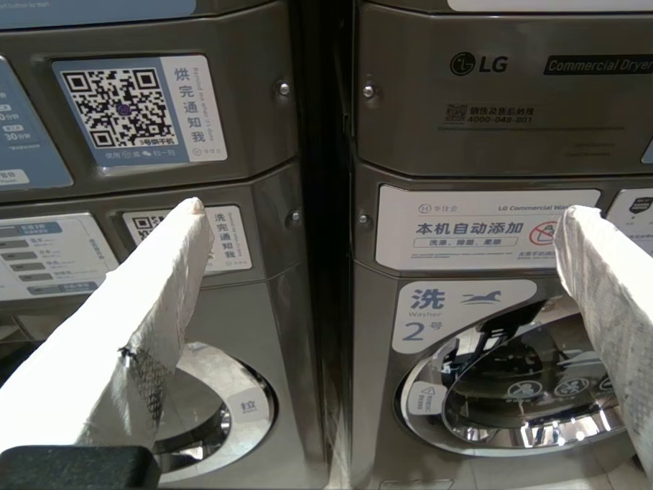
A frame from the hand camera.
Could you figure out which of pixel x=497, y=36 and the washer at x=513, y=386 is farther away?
washer at x=513, y=386
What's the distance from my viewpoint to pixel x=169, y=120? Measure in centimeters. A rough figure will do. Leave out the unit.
34
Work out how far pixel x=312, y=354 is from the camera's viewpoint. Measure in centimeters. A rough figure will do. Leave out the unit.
64
